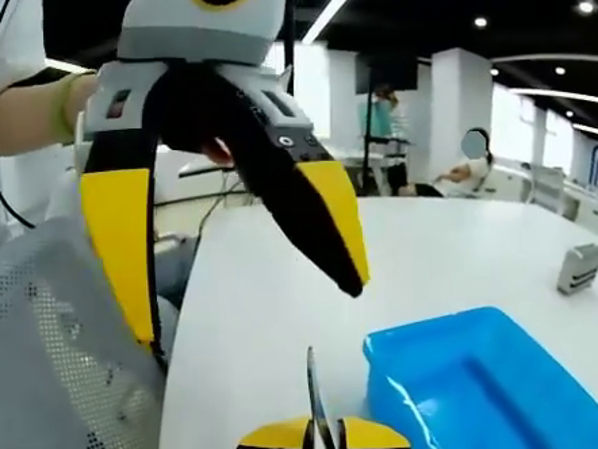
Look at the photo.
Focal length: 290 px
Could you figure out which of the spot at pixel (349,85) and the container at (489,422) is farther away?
The spot at pixel (349,85).
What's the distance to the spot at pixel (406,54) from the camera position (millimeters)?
1545 millimeters.
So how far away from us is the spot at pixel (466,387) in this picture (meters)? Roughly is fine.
0.16 meters.
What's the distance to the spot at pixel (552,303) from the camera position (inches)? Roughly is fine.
10 inches.
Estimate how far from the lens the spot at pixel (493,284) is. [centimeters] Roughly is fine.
31 centimeters.
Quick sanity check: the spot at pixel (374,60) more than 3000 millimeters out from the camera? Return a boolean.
False
